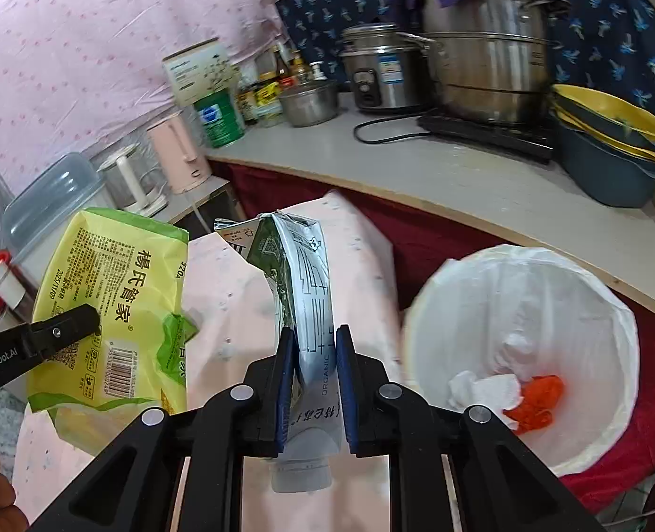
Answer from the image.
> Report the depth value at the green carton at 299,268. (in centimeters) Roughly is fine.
12 cm
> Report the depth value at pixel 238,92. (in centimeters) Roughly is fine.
93 cm
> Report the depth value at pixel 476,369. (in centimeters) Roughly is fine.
41 cm
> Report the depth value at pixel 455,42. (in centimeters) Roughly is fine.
35 cm
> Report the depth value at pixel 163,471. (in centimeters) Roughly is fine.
5 cm
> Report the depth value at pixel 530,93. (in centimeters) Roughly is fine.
36 cm
